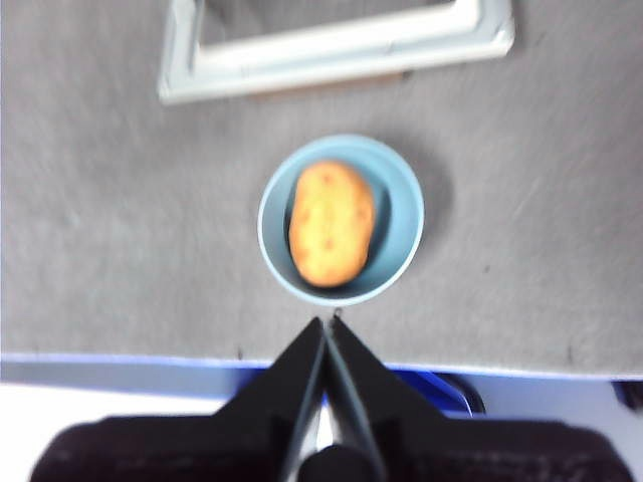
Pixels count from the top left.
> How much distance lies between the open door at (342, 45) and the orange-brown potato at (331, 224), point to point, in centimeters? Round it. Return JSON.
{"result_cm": 16}
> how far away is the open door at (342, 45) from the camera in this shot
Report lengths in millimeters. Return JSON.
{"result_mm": 373}
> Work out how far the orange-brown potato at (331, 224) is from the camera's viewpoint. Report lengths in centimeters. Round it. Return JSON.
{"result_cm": 31}
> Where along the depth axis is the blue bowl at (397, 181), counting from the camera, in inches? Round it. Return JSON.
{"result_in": 13}
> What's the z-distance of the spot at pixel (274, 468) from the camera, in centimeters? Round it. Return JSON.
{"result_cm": 6}
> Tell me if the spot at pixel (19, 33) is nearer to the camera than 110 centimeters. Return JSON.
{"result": true}
